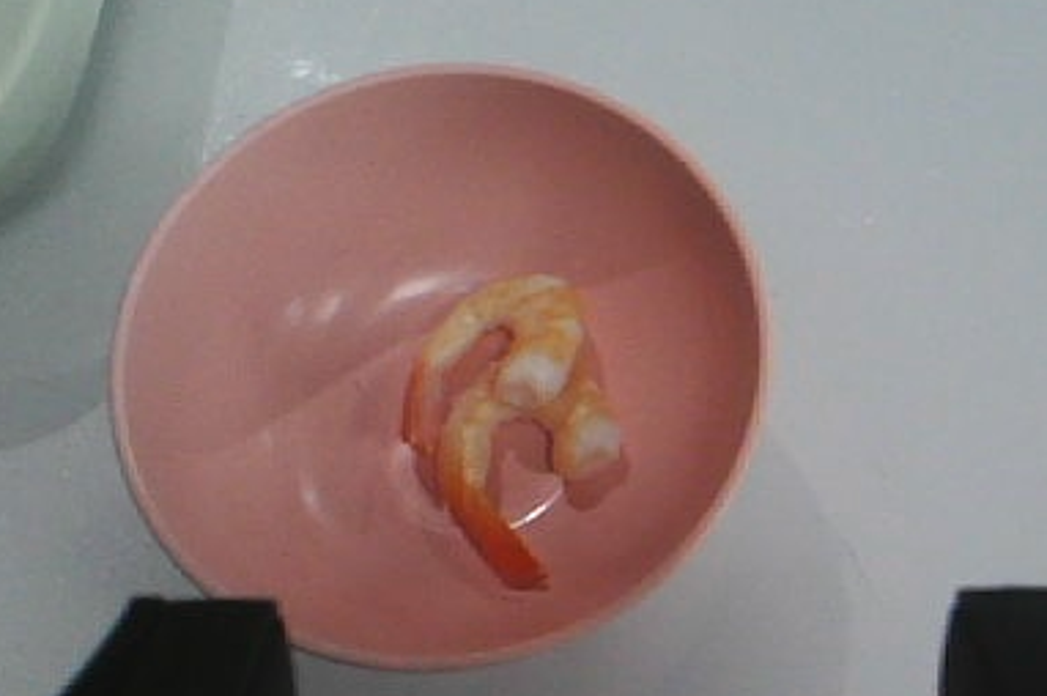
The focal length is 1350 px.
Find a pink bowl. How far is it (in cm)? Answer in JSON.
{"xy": [302, 269], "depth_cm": 32.0}
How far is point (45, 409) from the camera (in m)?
0.339
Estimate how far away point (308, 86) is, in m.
0.381
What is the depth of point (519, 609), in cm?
29.5
